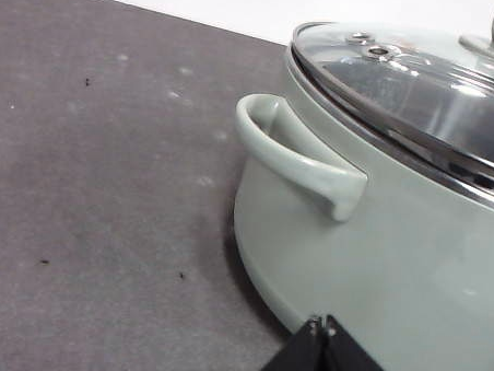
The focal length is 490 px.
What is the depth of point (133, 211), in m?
0.33
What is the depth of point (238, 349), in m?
0.27
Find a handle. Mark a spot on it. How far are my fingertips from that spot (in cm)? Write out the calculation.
Where the fingertips would meet: pixel (321, 331), depth ~ 13.3 cm
Handle: pixel (341, 186), depth ~ 19.9 cm
Ahead = object depth - fingertip depth = 19.9 - 13.3 = 6.6 cm
Right of the fingertips ~ 0.8 cm
Down from the fingertips ~ -4.5 cm
Total distance = sqrt(ahead**2 + right**2 + down**2) = sqrt(6.6**2 + 0.8**2 + (-4.5)**2) = 8.0 cm
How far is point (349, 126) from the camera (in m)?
0.21
